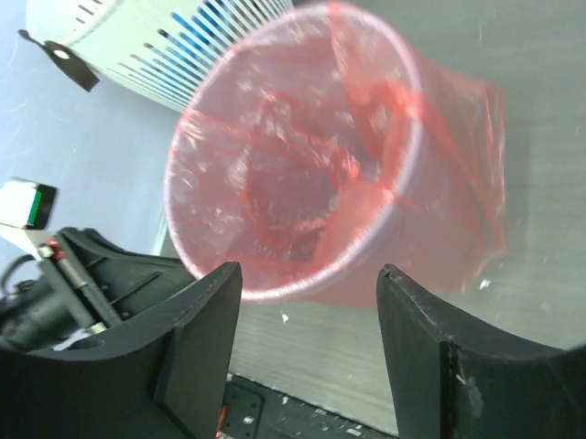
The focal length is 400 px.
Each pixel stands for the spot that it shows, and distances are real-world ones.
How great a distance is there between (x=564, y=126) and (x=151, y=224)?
2.472 ft

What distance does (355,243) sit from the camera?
252 mm

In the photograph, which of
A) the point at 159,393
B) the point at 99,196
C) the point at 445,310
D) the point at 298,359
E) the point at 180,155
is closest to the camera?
the point at 159,393

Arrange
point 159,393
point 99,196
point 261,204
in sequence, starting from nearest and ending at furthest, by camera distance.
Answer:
point 159,393 → point 261,204 → point 99,196

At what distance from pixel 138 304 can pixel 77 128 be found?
507 mm

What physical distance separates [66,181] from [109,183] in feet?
0.26

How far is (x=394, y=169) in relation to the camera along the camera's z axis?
0.25m

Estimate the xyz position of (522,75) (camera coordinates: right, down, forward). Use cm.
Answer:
(28.5, -17.9, 47.5)

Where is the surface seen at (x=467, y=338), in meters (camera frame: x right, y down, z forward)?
(0.034, 0.023, 0.075)

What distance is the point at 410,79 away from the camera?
0.25 metres

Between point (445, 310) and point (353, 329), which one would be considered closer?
point (445, 310)

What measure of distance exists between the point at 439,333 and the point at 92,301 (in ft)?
1.07

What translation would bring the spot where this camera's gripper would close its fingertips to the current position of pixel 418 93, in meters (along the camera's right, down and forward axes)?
(0.072, -0.097, 0.091)

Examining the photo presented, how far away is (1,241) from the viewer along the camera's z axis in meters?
0.65

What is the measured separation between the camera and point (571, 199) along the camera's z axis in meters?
0.41

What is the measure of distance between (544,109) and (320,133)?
270 millimetres

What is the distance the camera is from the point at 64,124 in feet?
2.32

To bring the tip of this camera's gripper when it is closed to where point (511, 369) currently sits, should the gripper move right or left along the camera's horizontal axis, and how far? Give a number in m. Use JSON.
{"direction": "right", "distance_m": 0.022}

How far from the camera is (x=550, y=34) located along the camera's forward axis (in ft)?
1.54

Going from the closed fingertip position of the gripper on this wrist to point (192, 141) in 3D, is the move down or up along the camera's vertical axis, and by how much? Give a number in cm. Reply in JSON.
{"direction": "up", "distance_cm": 9.5}

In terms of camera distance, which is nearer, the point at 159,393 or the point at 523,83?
the point at 159,393

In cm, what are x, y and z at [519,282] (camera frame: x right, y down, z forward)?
(24.9, 6.9, 41.9)

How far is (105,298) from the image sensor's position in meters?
0.34

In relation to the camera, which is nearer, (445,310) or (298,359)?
(445,310)

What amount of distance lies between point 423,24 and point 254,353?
0.55 m

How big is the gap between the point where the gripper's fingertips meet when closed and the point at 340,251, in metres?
0.12

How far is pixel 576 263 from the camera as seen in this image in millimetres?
393
